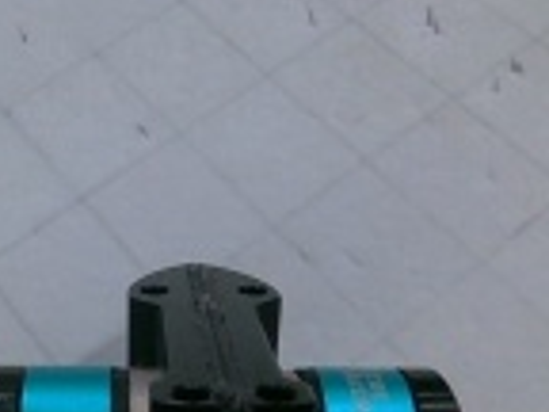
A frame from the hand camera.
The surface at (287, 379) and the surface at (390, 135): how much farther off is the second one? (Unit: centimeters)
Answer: 6.5
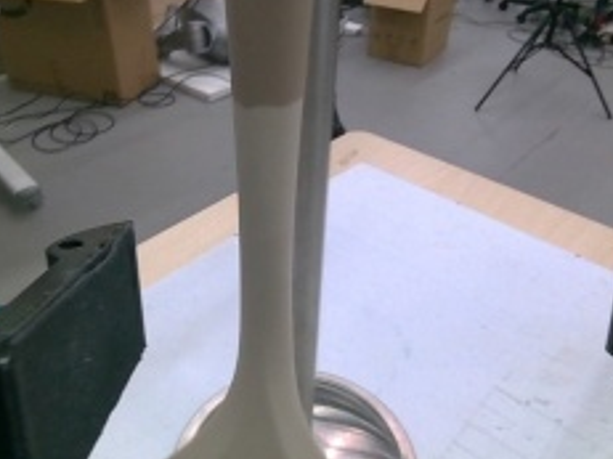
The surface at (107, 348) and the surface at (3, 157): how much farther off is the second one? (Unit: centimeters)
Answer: 166.2
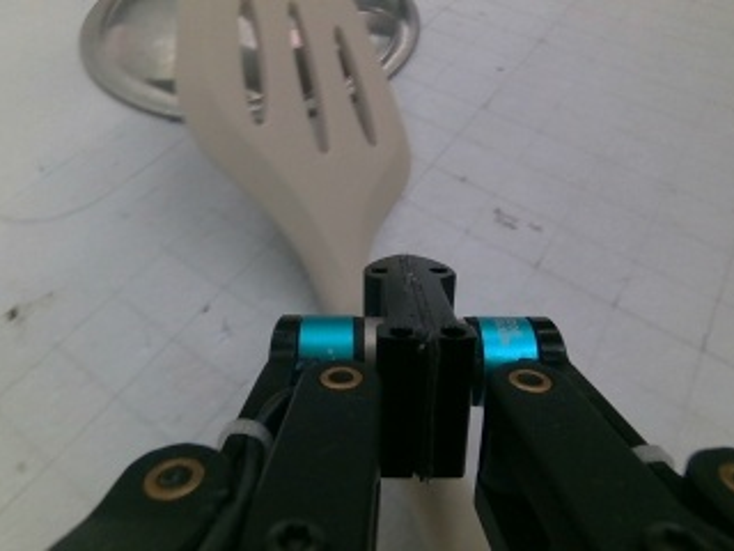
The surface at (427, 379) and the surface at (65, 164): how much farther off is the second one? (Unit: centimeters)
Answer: 9.8
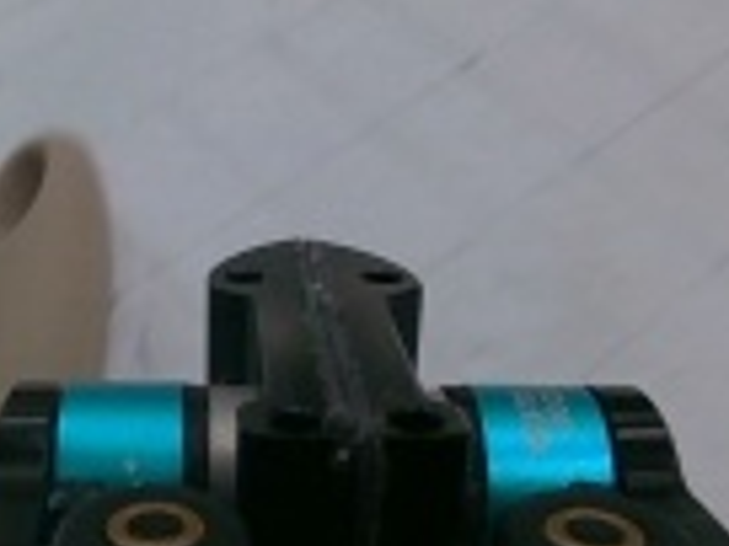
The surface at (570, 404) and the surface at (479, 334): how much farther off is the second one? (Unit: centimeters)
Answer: 7.5
